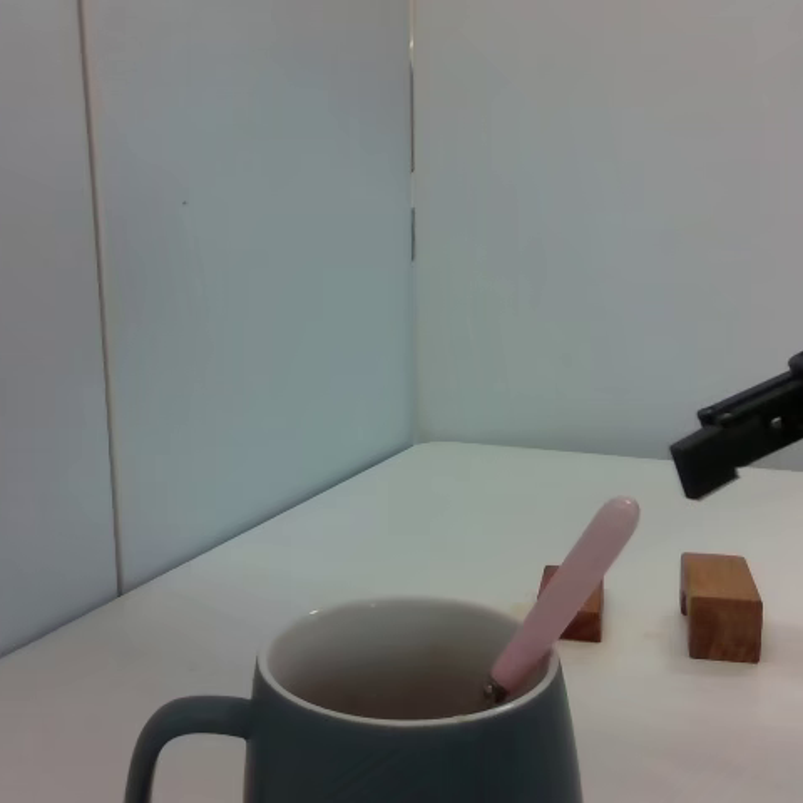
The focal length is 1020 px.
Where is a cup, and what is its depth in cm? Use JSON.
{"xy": [412, 740], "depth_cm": 23.1}
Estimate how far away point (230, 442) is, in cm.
63.5
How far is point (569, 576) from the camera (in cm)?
26.9
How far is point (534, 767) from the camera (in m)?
0.241
